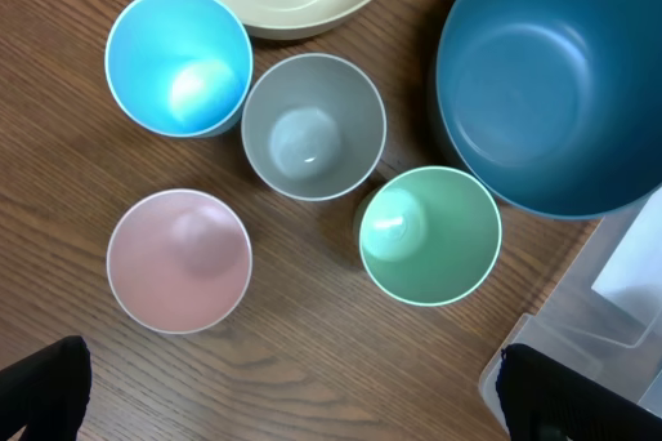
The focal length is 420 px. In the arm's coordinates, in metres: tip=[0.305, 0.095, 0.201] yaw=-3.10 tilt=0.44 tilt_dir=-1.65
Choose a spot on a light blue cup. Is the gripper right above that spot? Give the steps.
Light blue cup: pixel (177, 53)
Where the gripper would land: (282, 250)
Error right in the picture ≈ -0.071 m
Error up in the picture ≈ 0.133 m
Picture right, in the arm's axes = (cos(yaw), sin(yaw)) = (cos(-3.10), sin(-3.10)) = (-0.999, -0.042)
Picture up, in the arm's axes = (-sin(yaw), cos(yaw)) = (0.042, -0.999)
Move = error right × picture right + error up × picture up = -0.071 × (-0.999, -0.042) + 0.133 × (0.042, -0.999) = (0.077, -0.130) m
Goal = tip + move = (0.305, 0.095) + (0.077, -0.130) = (0.382, -0.035) m
Length of the move = √(0.077² + (-0.130)²) = 0.151 m
Lined up (within 0.02 m)? 0.151 ≥ 0.02, so no
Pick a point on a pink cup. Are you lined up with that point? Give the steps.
Pink cup: pixel (180, 258)
Where the gripper would land: (282, 250)
Error right in the picture ≈ -0.071 m
Error up in the picture ≈ -0.005 m
Picture right, in the arm's axes = (cos(yaw), sin(yaw)) = (cos(-3.10), sin(-3.10)) = (-0.999, -0.042)
Picture up, in the arm's axes = (-sin(yaw), cos(yaw)) = (0.042, -0.999)
Move = error right × picture right + error up × picture up = -0.071 × (-0.999, -0.042) + (-0.005) × (0.042, -0.999) = (0.071, 0.008) m
Goal = tip + move = (0.305, 0.095) + (0.071, 0.008) = (0.376, 0.103) m
Length of the move = √(0.071² + 0.008²) = 0.071 m
Lined up (within 0.02 m)? 0.071 ≥ 0.02, so no
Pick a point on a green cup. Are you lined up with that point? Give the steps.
Green cup: pixel (429, 223)
Where the gripper would land: (282, 250)
Error right in the picture ≈ 0.107 m
Error up in the picture ≈ 0.021 m
Picture right, in the arm's axes = (cos(yaw), sin(yaw)) = (cos(-3.10), sin(-3.10)) = (-0.999, -0.042)
Picture up, in the arm's axes = (-sin(yaw), cos(yaw)) = (0.042, -0.999)
Move = error right × picture right + error up × picture up = 0.107 × (-0.999, -0.042) + 0.021 × (0.042, -0.999) = (-0.106, -0.025) m
Goal = tip + move = (0.305, 0.095) + (-0.106, -0.025) = (0.199, 0.070) m
Length of the move = √((-0.106)² + (-0.025)²) = 0.109 m
Lined up (within 0.02 m)? 0.109 ≥ 0.02, so no
